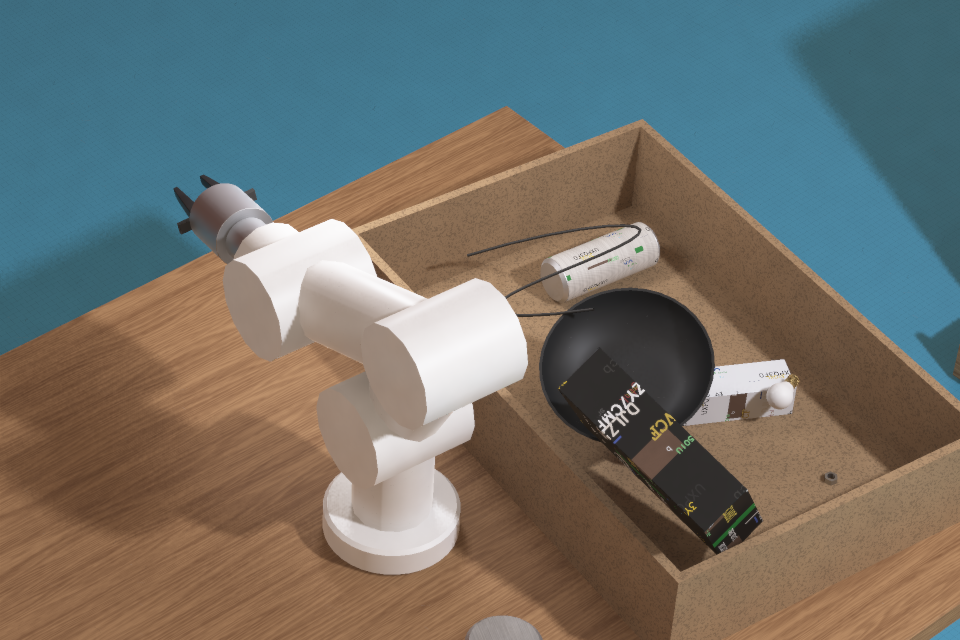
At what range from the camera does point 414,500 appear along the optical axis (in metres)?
2.638

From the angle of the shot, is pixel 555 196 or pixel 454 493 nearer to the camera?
pixel 454 493

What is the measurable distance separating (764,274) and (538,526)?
41.8cm

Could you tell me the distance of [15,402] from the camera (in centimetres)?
282.1

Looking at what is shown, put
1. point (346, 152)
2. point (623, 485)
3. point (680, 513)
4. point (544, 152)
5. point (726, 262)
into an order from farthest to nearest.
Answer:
point (346, 152)
point (544, 152)
point (726, 262)
point (623, 485)
point (680, 513)

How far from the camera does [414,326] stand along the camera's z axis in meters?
2.423

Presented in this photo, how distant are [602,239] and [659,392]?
278mm

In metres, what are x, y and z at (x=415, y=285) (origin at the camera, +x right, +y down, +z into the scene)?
(-0.072, -0.039, 2.976)

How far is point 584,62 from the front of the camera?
4.355 meters

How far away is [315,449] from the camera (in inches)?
109.87

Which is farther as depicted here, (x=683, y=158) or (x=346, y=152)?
(x=346, y=152)

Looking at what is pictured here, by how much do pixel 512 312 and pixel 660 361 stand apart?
1.208 ft

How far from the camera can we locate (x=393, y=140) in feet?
13.695

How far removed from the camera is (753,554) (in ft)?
8.393

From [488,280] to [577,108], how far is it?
51.16 inches

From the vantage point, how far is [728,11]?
4484 mm

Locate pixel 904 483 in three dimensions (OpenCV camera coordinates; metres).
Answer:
(0.422, 0.163, 2.645)
